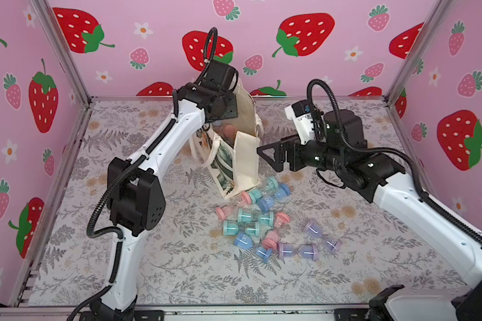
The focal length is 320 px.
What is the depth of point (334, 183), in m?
1.006
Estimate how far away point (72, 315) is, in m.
0.684
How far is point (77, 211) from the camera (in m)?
0.945
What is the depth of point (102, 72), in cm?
117.8
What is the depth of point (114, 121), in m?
1.166
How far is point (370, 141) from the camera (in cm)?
111.3
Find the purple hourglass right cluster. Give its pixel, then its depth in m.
(313, 229), 0.882 m
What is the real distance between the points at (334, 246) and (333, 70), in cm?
63.5
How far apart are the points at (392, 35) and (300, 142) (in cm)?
65.6
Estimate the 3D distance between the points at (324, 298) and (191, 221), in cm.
39.7
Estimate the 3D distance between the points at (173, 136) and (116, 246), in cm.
22.8
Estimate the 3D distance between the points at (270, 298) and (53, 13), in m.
1.029
